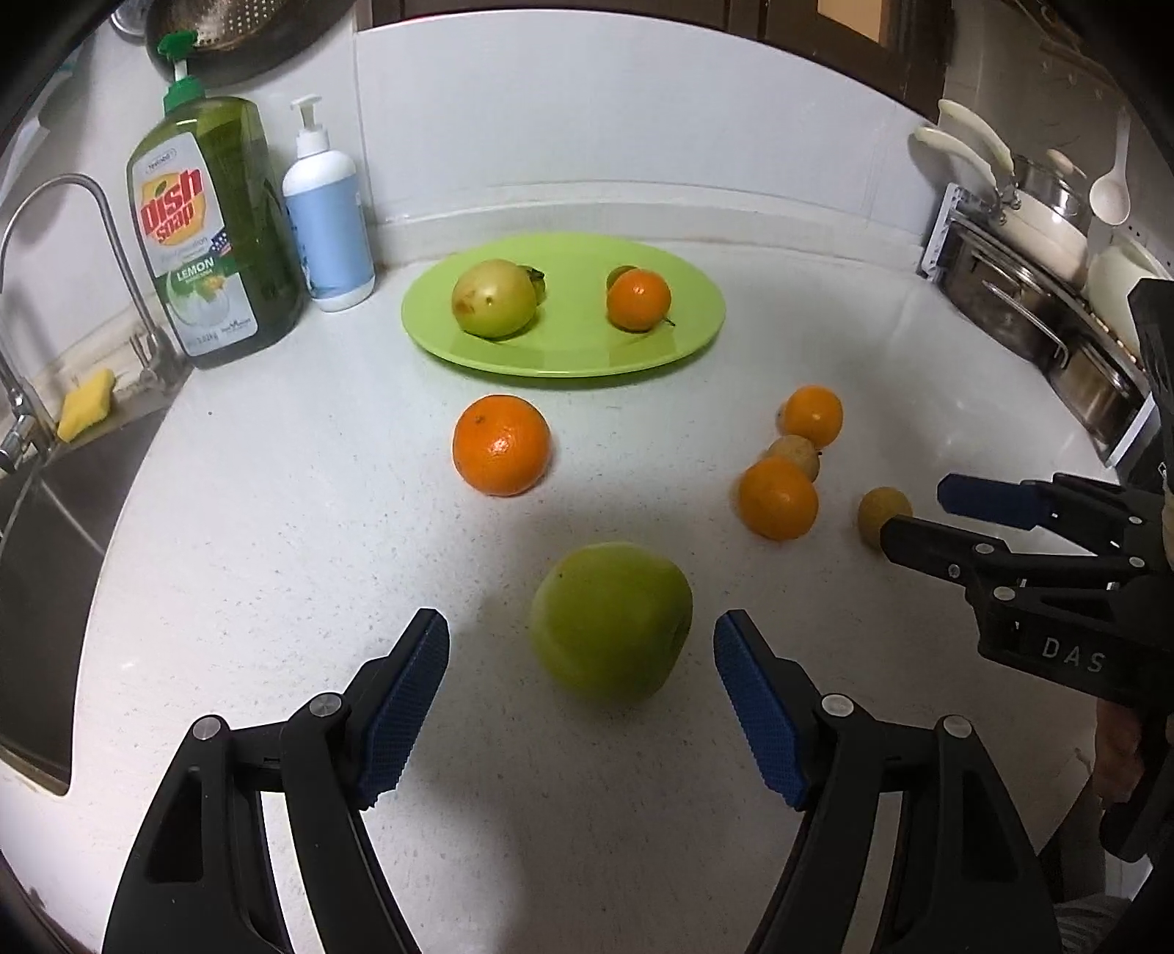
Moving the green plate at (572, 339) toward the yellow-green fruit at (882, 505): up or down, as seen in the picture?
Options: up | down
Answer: down
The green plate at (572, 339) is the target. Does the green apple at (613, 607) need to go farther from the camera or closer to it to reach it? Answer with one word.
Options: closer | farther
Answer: farther
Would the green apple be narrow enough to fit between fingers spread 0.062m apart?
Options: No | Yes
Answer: Yes
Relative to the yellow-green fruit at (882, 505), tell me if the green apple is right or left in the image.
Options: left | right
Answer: left
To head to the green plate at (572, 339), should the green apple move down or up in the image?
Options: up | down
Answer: up
